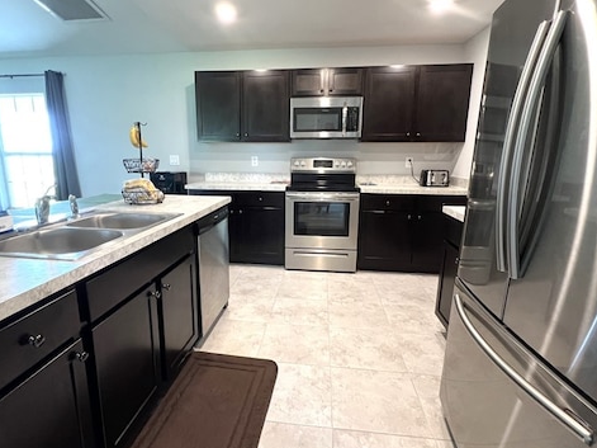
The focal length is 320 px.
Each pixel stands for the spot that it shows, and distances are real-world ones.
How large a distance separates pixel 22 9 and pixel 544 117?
437 cm

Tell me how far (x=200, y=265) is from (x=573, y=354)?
1.79m

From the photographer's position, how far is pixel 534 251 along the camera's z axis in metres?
0.94

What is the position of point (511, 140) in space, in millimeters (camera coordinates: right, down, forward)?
(604, -239, 945)

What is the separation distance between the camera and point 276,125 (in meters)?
3.60

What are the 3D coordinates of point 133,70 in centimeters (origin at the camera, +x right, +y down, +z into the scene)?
(-211, -195, 393)

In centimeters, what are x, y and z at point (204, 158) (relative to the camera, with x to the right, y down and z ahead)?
(-124, -86, 407)

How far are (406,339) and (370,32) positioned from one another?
116 inches

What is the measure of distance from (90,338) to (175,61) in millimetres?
3786

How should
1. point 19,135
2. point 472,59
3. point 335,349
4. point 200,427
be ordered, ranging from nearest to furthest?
point 200,427 < point 335,349 < point 472,59 < point 19,135

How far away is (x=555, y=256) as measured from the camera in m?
0.87

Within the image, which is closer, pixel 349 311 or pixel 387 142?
pixel 349 311

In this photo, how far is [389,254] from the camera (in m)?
3.54

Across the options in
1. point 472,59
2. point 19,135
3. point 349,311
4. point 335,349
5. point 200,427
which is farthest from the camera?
point 19,135

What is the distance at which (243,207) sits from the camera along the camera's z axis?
3561 mm

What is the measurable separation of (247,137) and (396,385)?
288 centimetres

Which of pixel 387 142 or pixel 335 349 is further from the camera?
pixel 387 142

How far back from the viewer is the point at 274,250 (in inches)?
143

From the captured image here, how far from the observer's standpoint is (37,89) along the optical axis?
399 cm

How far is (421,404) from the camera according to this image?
5.72 ft

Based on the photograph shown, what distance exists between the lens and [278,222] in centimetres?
357

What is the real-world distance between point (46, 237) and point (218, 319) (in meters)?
1.37

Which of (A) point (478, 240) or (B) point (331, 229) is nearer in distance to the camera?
(A) point (478, 240)
